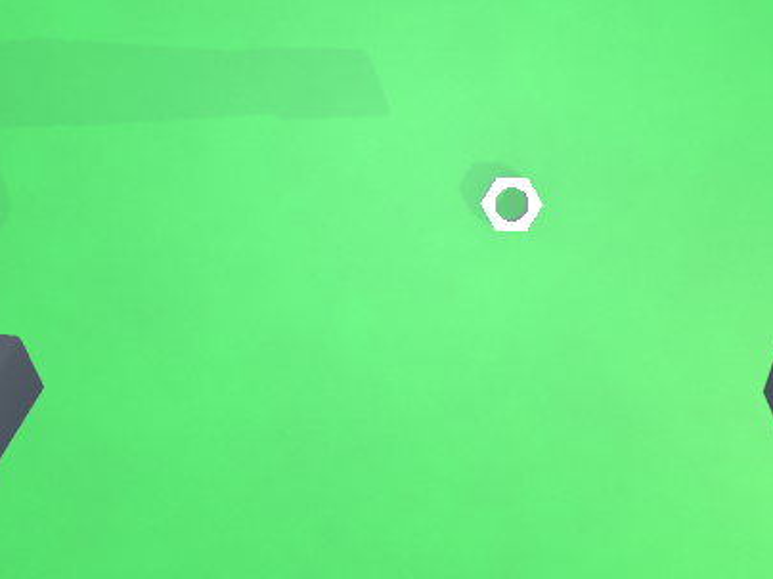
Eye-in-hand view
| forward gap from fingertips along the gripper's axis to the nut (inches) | 2.9 |
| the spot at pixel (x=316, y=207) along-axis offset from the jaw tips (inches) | 3.0 |
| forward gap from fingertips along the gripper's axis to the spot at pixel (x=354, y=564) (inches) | 1.2 |
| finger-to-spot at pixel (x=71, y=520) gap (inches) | 5.3 |
